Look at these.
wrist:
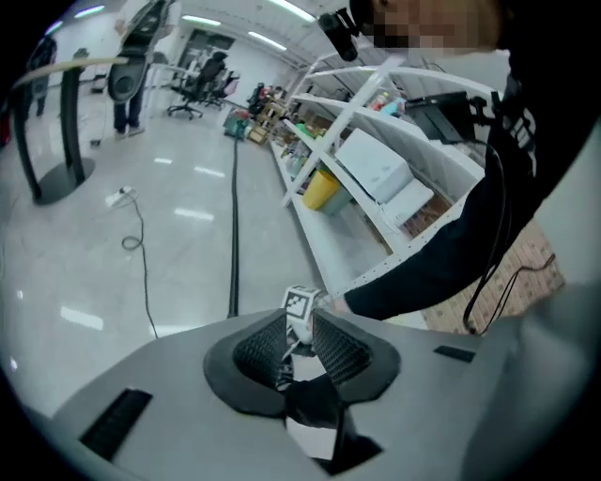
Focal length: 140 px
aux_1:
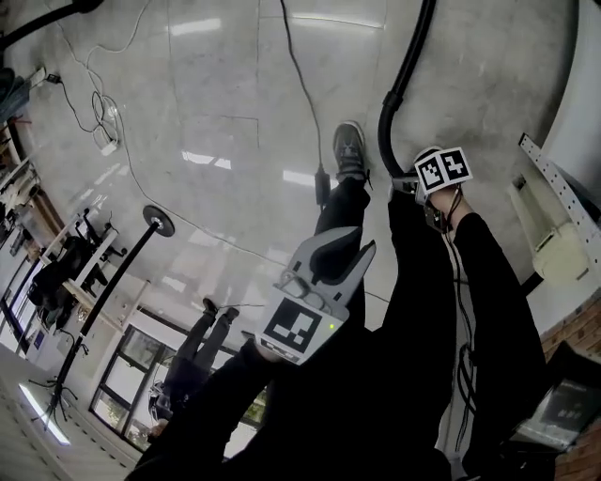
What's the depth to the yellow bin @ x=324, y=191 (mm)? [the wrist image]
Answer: 1085
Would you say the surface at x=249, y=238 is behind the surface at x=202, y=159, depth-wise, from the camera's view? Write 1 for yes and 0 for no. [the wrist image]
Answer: 0
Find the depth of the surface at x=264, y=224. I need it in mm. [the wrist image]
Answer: 1073
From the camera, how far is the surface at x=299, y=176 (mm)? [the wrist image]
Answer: 1212
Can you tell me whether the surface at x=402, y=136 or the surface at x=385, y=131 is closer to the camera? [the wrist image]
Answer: surface at x=402, y=136
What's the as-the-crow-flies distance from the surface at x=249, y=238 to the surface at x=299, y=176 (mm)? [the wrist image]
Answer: 716
